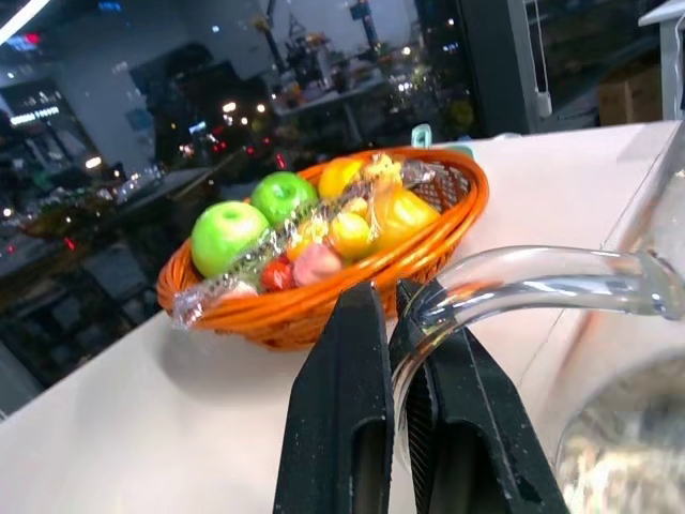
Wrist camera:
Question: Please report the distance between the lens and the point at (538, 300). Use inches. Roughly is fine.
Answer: The point at (538, 300) sits about 3 in away.

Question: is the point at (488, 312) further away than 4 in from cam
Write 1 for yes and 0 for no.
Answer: 0

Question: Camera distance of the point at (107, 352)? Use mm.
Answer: Close to 419 mm.

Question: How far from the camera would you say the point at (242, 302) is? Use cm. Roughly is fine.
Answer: Maybe 25 cm.

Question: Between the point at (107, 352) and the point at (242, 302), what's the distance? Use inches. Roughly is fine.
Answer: About 10 in.

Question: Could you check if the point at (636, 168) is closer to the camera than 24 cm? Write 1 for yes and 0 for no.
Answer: 0

